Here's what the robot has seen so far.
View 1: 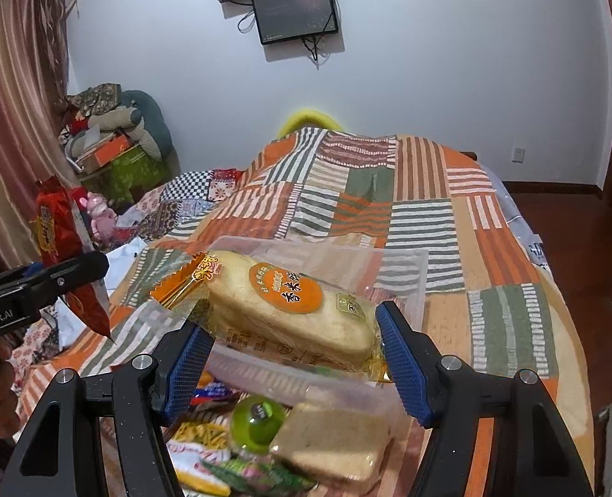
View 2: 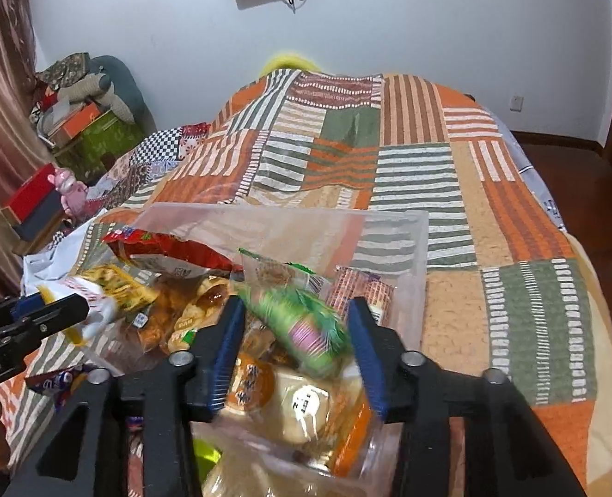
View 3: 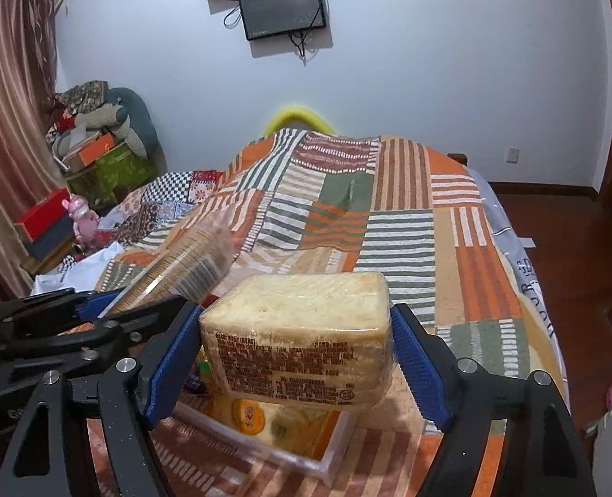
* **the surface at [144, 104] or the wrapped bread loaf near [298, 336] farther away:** The surface at [144, 104]
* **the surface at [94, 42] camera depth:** 1112mm
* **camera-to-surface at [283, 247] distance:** 512mm
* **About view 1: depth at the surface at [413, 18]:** 988mm
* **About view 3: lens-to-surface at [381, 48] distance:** 1091mm
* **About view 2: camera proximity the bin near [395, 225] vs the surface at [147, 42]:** The bin near [395, 225]
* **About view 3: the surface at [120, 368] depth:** 67mm
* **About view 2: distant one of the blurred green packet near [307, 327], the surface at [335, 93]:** The surface at [335, 93]
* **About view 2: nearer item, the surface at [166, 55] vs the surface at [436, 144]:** The surface at [436, 144]
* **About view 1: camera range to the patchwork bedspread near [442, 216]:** 485mm
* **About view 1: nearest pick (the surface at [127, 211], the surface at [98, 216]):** The surface at [98, 216]
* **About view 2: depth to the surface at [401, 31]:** 999mm
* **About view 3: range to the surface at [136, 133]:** 1364mm
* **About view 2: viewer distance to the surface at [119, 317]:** 166mm
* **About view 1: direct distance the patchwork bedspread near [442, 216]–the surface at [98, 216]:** 1139mm
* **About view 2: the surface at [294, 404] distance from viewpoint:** 118mm
